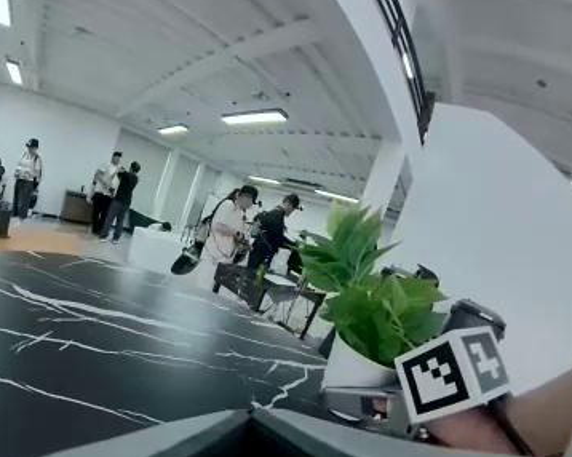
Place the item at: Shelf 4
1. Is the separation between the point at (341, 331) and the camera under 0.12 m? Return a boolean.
False
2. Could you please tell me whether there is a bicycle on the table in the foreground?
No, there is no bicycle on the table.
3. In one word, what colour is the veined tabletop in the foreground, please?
Black
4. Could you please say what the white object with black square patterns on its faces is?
A cube with printed markers
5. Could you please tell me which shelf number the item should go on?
Shelf 4
